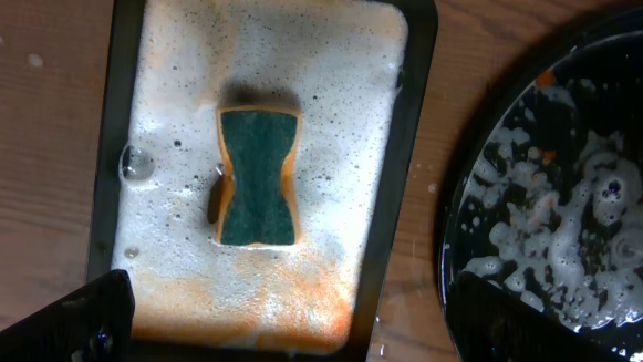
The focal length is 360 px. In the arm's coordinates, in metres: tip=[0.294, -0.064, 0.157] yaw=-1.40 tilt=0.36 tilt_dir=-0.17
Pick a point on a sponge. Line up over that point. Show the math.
Sponge: pixel (257, 177)
Where the gripper would land: (263, 192)
Gap right in the image ≈ -0.004 m
Gap up in the image ≈ 0.010 m
Image right, in the arm's axes = (cos(yaw), sin(yaw)) = (cos(-1.40), sin(-1.40)) = (0.170, -0.985)
Image up, in the arm's axes = (-sin(yaw), cos(yaw)) = (0.985, 0.170)
Move = gap right * image right + gap up * image up = -0.004 * (0.170, -0.985) + 0.010 * (0.985, 0.170) = (0.009, 0.006) m
New position = tip + move = (0.294, -0.064) + (0.009, 0.006) = (0.303, -0.058) m
Distance to move = sqrt(0.009^2 + 0.006^2) = 0.011 m
Lined up to begin with (within 0.02 m)? 0.011 < 0.02, so yes
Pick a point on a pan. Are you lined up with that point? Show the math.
Pan: pixel (391, 174)
Where the gripper would land: (263, 192)
Gap right in the image ≈ 0.093 m
Gap up in the image ≈ 0.008 m
Image right, in the arm's axes = (cos(yaw), sin(yaw)) = (cos(-1.40), sin(-1.40)) = (0.170, -0.985)
Image up, in the arm's axes = (-sin(yaw), cos(yaw)) = (0.985, 0.170)
Move = gap right * image right + gap up * image up = 0.093 * (0.170, -0.985) + 0.008 * (0.985, 0.170) = (0.024, -0.090) m
New position = tip + move = (0.294, -0.064) + (0.024, -0.090) = (0.318, -0.154) m
Distance to move = sqrt(0.024^2 + (-0.090)^2) = 0.093 m
Lined up (within 0.02 m)? 0.093 >= 0.02, so no
